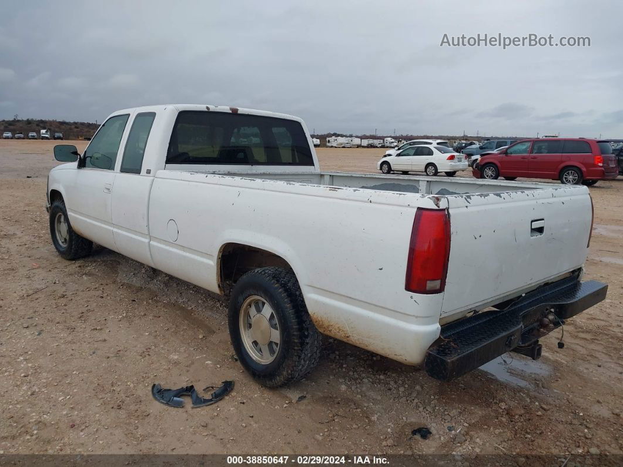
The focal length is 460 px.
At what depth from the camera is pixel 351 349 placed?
12.7ft

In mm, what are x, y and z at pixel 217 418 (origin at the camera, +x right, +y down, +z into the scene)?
(-594, 1166, 2930)

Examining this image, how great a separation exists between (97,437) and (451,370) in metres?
2.06

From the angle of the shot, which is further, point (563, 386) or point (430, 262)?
point (563, 386)

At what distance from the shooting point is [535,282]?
296cm

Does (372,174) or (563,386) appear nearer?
(563,386)

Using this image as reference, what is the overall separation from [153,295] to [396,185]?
9.19ft

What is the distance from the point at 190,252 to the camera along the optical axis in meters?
3.71

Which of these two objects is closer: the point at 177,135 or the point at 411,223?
the point at 411,223

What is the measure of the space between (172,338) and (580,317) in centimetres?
388

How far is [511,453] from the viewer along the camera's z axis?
2656 mm

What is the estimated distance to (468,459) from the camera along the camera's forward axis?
261 centimetres

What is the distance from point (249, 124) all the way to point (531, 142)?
50.5 ft

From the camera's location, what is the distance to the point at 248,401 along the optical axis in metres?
3.12

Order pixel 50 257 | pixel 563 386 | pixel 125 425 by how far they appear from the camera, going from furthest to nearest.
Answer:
pixel 50 257 → pixel 563 386 → pixel 125 425

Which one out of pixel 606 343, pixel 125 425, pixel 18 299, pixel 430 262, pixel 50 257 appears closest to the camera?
pixel 430 262

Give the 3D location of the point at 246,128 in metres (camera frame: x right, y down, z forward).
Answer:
(-0.68, -1.10, 4.87)

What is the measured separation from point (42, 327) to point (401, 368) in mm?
3145

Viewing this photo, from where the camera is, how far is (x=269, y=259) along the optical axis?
3494mm

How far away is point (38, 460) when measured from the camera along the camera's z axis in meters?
2.53

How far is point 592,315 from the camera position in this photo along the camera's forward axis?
15.1ft

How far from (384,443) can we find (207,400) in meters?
1.18

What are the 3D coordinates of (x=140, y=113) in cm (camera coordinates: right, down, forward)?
(-171, -120, 464)
